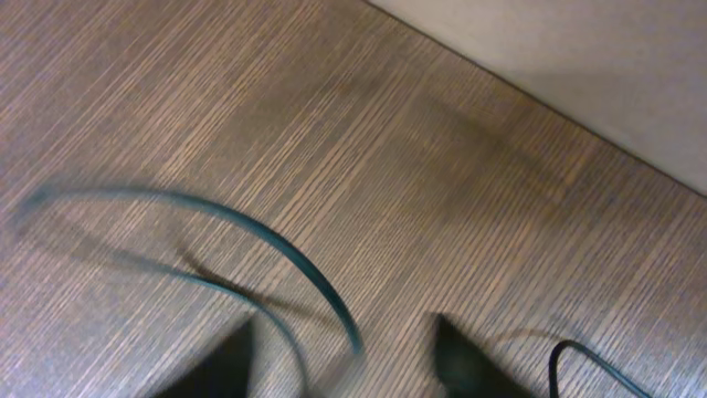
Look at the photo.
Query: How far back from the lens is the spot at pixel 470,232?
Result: The camera is 20.1cm from the spot at pixel 470,232.
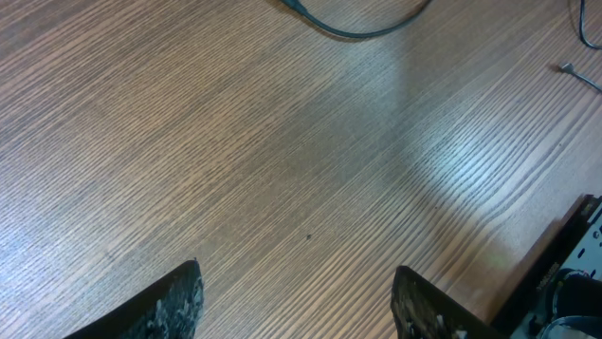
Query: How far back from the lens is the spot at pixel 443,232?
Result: The camera is 34.1cm from the spot at pixel 443,232.
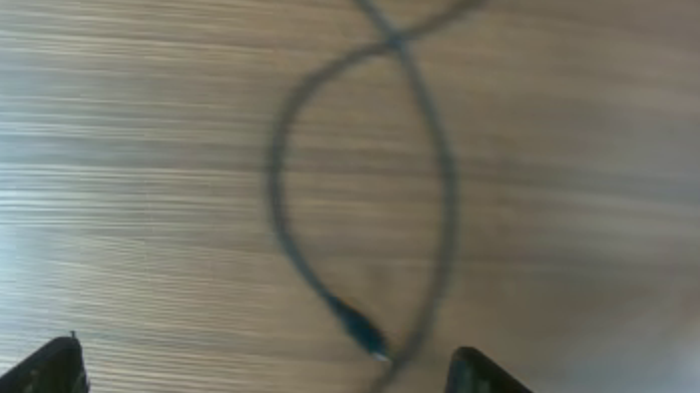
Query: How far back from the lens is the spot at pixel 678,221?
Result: The camera is 39.4cm from the spot at pixel 678,221.
